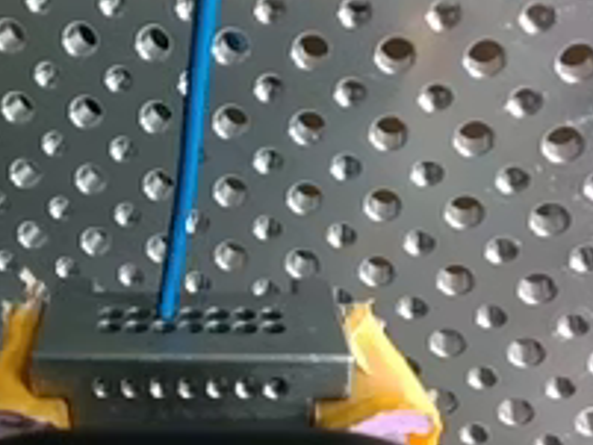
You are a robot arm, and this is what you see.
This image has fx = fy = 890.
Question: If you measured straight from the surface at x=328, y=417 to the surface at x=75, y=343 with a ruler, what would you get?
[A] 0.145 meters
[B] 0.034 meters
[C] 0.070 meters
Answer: [B]

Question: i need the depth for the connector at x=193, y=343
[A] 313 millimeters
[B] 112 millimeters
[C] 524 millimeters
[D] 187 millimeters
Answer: [B]

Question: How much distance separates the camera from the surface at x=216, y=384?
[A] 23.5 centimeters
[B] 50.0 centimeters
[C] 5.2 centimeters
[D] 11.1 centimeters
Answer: [D]

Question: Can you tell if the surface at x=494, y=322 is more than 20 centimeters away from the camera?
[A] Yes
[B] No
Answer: [A]

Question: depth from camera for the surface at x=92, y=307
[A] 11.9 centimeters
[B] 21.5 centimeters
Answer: [A]

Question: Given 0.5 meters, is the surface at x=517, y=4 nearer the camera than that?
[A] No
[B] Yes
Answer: [B]

